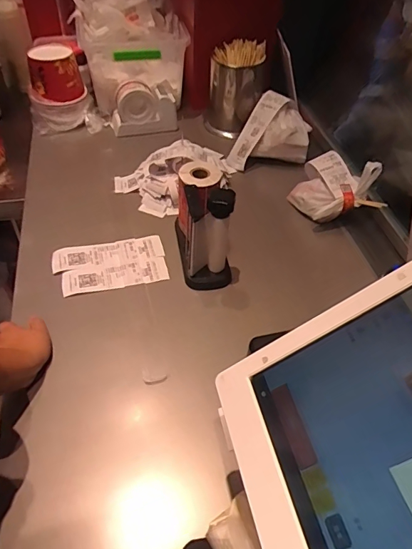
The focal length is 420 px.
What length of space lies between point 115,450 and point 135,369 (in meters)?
0.112

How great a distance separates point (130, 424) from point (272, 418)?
26.1 cm

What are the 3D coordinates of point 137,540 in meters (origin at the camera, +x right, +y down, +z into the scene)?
(-0.075, 0.291, 0.456)

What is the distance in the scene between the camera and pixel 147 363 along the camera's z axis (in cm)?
59.8

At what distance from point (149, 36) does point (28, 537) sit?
1055 mm

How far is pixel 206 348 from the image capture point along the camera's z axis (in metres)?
0.622

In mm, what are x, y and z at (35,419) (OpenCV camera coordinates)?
(-220, 187, 536)

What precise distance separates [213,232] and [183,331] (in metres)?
0.158

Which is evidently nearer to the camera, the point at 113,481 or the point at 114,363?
the point at 113,481

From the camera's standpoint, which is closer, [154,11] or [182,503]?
[182,503]

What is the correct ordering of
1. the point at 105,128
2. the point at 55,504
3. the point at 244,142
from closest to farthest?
the point at 55,504 < the point at 244,142 < the point at 105,128

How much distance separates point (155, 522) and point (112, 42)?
1033 mm

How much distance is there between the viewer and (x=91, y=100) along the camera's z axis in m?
1.053

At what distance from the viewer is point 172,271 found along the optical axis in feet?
2.339

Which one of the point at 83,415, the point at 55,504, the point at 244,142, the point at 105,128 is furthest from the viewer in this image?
the point at 105,128

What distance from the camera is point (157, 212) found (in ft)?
2.699

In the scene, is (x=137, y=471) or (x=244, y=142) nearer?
(x=137, y=471)

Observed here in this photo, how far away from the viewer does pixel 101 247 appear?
742 millimetres

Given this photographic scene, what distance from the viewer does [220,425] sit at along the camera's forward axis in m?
0.540

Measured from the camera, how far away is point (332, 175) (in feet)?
2.545

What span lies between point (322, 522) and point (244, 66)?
90.1 cm

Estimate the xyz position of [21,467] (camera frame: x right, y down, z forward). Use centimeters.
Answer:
(-22.0, 22.9, 49.5)

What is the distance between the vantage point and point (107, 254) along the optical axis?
0.733 m
